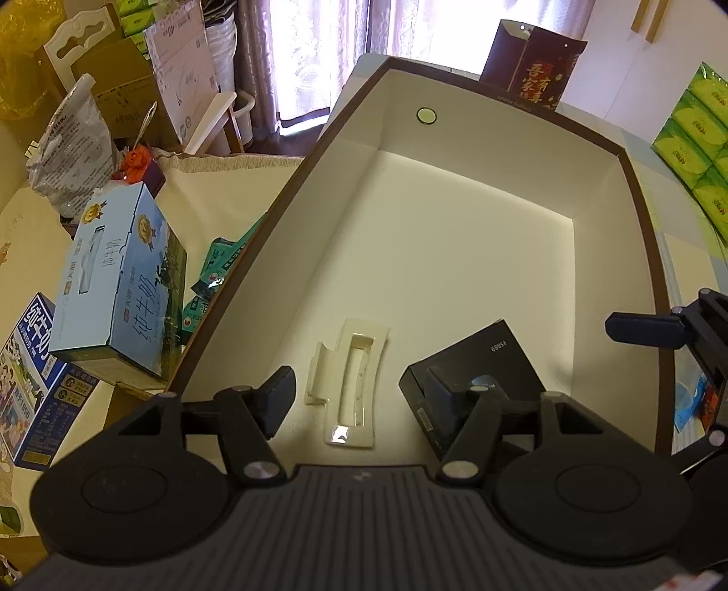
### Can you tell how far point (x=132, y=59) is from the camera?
roughly 0.540 m

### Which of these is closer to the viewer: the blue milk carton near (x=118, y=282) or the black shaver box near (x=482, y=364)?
the black shaver box

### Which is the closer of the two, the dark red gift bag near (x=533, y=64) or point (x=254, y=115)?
the dark red gift bag near (x=533, y=64)

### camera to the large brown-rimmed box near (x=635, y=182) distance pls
roughly 0.214 m

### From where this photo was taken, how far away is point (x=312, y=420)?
roughly 0.223 m

